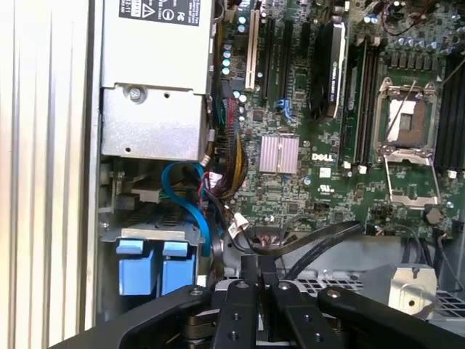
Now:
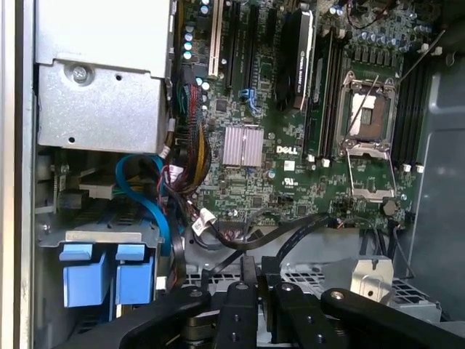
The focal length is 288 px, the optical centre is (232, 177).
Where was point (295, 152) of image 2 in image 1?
[331, 159]
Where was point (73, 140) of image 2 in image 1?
[129, 150]
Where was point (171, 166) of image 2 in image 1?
[210, 173]
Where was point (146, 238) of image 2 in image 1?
[189, 237]
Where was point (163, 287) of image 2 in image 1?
[204, 285]
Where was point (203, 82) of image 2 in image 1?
[240, 95]
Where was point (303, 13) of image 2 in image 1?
[335, 26]
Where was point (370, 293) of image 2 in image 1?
[412, 303]
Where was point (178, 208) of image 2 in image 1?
[217, 212]
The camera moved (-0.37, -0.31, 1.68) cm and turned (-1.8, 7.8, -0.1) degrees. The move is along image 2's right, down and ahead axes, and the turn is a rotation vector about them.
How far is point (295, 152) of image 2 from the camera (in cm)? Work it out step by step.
Same point in image 1: (331, 159)
Lens distortion: small
Corrected for the turn = (331, 159) rotated by (1.8, -7.8, 0.1) degrees = (289, 151)
Disparity in x = 289 - 295 = -6 px, too small to triangulate
Depth by eye: about 33.8 cm
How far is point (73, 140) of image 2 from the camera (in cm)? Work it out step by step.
Same point in image 1: (129, 150)
Lens distortion: small
Corrected for the turn = (129, 150) rotated by (1.8, -7.8, 0.1) degrees = (82, 139)
Disparity in x = 82 - 73 = 9 px, too small to triangulate
Depth by eye: about 15.6 cm
